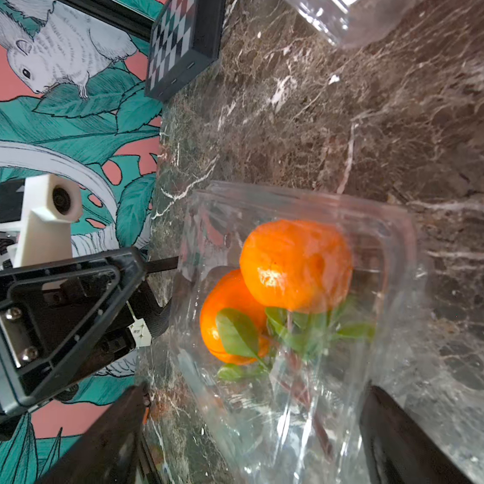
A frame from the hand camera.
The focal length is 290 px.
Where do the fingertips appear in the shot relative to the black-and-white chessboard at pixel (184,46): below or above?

The fingertips appear below the black-and-white chessboard at pixel (184,46) in the shot.

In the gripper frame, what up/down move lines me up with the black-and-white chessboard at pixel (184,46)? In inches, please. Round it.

The gripper should go 5 inches up.

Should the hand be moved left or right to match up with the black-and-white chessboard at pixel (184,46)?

Left!

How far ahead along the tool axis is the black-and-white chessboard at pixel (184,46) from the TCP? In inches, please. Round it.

15 inches from the fingertips.

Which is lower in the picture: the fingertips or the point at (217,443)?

The point at (217,443) is lower in the picture.

